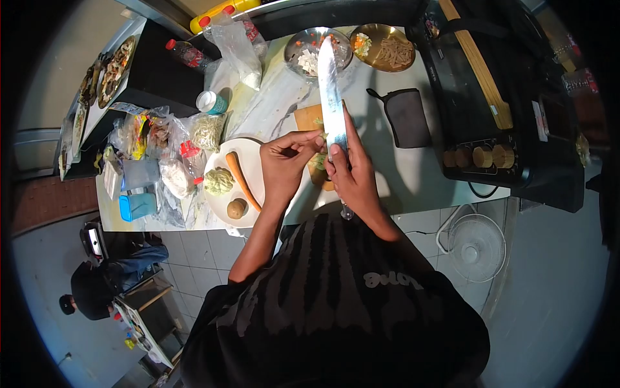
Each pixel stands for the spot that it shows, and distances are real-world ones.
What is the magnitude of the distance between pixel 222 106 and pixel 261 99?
0.403ft

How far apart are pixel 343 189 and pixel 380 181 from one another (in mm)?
256

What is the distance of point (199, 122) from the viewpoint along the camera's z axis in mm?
490

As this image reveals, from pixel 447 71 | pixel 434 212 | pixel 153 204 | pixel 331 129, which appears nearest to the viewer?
pixel 331 129

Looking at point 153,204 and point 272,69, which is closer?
point 272,69

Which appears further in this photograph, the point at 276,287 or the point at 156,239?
the point at 156,239

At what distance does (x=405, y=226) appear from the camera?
1.396 meters

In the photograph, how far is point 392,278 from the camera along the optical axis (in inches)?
9.44

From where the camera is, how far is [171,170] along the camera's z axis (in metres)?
0.528

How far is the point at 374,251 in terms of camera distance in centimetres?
31.9

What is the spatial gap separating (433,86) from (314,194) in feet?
1.505

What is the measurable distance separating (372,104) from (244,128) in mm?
368

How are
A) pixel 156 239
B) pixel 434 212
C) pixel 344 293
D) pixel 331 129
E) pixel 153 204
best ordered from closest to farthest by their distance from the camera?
pixel 344 293 < pixel 331 129 < pixel 153 204 < pixel 434 212 < pixel 156 239

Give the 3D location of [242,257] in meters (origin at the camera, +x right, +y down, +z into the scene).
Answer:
(-0.138, 0.111, 0.359)

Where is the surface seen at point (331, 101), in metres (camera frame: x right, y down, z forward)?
(0.026, -0.134, 0.247)

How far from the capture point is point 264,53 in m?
0.485

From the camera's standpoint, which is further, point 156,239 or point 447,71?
point 156,239

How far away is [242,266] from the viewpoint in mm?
357

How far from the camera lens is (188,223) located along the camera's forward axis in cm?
61.8

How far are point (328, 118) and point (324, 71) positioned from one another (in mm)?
69

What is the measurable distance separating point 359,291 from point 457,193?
0.465m

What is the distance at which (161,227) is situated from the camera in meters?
0.651

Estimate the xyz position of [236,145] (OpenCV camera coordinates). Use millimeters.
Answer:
(-222, -160, 534)
